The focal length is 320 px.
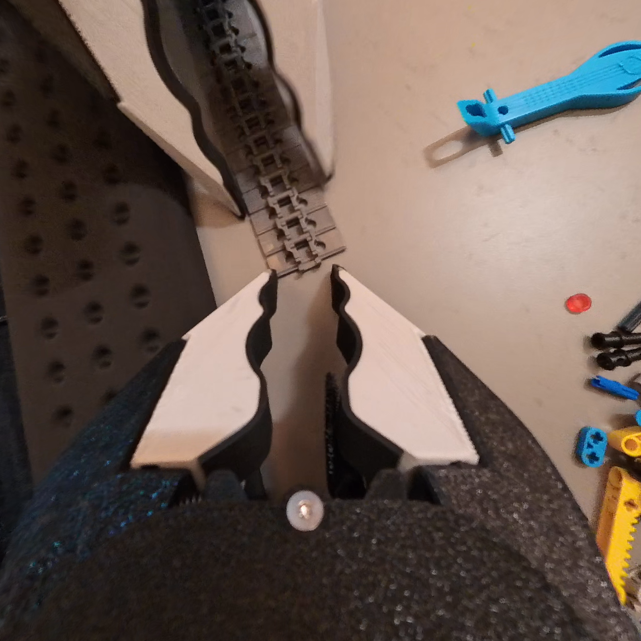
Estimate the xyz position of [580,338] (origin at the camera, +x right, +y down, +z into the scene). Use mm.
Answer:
(112, 7, 143)

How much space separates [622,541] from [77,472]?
0.181m

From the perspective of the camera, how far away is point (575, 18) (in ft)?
0.502

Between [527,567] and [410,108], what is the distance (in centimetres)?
18.1

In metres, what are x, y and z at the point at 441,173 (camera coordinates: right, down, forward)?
(0.058, -0.073, 0.155)

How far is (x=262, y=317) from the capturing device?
0.102 metres

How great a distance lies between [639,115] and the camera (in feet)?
0.483

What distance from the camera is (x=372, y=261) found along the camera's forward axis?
0.155 meters

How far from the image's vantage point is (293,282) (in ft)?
0.516

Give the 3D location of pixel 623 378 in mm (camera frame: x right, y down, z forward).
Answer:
(126, 23, 140)

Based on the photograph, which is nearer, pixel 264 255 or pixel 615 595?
pixel 615 595

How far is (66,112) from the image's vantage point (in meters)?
0.155

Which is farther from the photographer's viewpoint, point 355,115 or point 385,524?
point 355,115

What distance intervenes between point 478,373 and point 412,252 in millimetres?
62

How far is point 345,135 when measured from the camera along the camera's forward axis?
0.161 m

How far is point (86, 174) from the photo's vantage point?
15.1 cm

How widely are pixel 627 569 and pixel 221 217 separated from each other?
0.230 metres

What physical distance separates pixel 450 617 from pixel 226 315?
0.278ft

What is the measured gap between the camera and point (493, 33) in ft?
0.515

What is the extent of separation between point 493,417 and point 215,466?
0.060m
